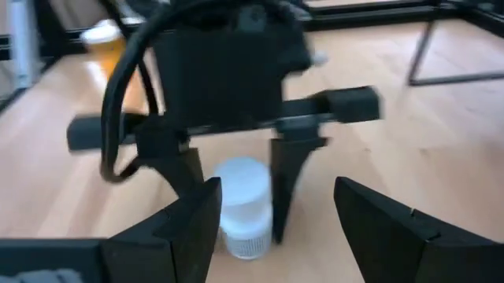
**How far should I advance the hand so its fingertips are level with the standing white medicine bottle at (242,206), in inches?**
Approximately 0.8 inches.

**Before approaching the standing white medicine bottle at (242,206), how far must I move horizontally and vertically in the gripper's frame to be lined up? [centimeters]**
Left by 1.6 centimeters / down by 2.3 centimeters.

